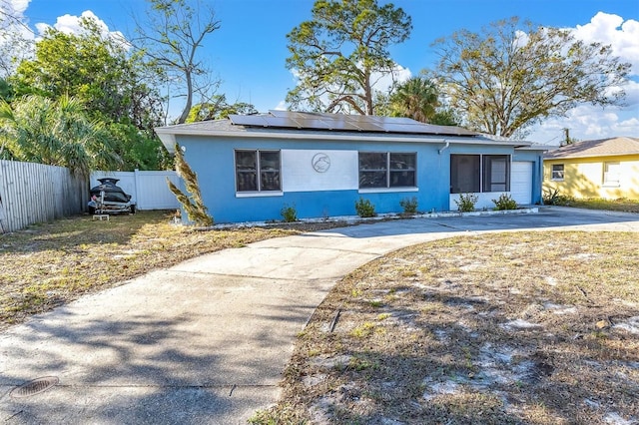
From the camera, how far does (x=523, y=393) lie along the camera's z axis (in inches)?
93.0

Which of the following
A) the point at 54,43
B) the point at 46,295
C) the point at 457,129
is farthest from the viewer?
the point at 54,43

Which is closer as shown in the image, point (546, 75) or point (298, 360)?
point (298, 360)

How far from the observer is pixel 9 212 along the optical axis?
8938 millimetres

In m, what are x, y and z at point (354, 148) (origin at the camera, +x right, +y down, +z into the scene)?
(1.11, -2.01, 11.52)

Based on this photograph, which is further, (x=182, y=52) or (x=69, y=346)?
(x=182, y=52)

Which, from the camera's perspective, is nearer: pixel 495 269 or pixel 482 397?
pixel 482 397

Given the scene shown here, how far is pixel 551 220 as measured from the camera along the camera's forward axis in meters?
11.1

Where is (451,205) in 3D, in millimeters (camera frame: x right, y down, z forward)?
(4776, -270, 13297)

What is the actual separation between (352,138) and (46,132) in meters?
10.7

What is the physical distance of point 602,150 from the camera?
62.4 ft

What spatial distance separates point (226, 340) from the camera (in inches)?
129

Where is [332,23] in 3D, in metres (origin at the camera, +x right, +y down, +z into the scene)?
(0.86, -12.10, 23.55)

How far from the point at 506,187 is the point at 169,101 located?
2078cm

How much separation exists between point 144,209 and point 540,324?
53.9 feet

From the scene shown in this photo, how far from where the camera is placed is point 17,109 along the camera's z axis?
13.1m

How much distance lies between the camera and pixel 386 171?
12.0 m

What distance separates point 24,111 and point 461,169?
17.6 meters

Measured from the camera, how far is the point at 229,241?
7.90 meters

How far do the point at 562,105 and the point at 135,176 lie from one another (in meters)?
24.7

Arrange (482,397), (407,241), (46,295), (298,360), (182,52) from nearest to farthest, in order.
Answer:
1. (482,397)
2. (298,360)
3. (46,295)
4. (407,241)
5. (182,52)

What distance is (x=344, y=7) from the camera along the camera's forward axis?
23.1 metres

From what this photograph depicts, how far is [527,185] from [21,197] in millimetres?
17978
